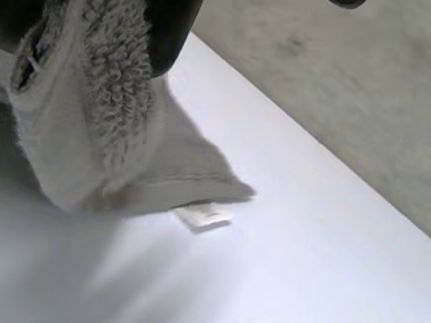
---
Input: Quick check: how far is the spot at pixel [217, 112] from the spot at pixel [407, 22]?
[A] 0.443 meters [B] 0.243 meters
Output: B
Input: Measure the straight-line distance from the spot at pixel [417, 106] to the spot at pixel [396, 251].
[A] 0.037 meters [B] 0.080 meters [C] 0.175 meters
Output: C
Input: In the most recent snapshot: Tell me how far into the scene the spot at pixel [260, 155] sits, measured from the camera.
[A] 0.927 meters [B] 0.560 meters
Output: B
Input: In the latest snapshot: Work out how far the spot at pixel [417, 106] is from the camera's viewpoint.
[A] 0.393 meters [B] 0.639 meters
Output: B
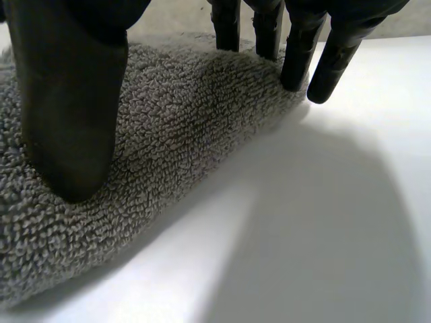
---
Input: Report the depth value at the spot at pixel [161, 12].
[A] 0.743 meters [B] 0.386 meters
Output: A
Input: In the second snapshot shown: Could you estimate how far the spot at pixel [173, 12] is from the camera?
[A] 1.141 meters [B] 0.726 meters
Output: B
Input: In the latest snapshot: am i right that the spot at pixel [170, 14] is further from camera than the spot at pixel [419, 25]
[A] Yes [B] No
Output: A
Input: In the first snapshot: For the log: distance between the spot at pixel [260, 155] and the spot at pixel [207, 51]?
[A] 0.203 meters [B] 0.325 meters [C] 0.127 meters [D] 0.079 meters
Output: A
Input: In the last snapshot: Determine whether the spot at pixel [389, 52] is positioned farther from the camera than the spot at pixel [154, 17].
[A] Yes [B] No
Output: B
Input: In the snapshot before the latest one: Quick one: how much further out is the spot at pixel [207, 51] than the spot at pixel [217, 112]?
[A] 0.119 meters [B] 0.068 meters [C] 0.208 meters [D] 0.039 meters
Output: A
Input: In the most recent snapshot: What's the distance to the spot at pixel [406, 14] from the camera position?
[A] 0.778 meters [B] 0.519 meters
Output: B
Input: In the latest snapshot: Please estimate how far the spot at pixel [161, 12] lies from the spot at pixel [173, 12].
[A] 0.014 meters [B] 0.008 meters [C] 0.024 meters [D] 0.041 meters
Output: D
